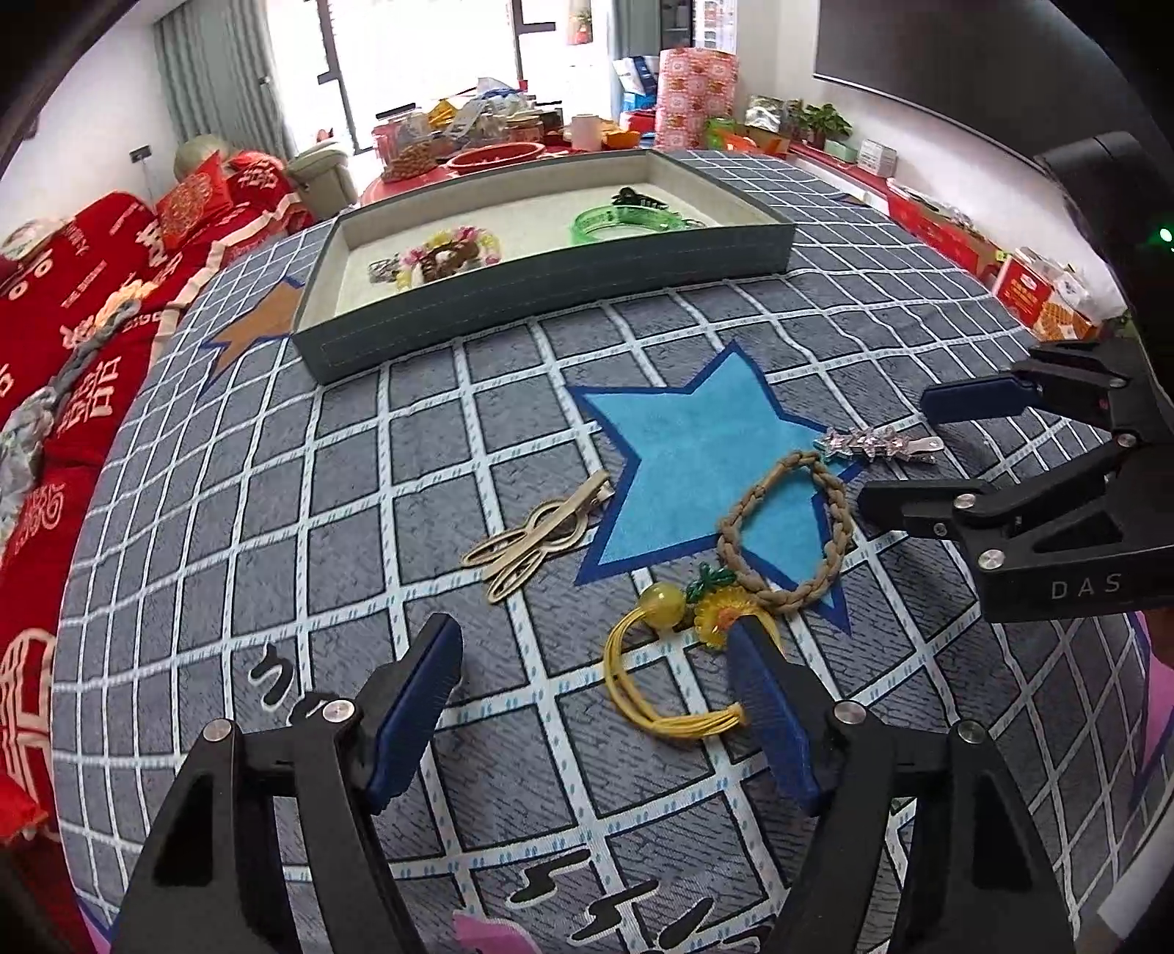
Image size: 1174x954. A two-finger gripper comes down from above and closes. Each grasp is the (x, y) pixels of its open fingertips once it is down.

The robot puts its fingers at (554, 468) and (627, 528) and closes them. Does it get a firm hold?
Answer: Yes

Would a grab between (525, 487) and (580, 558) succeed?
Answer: No

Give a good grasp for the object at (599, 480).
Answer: [[555, 480], [611, 525]]

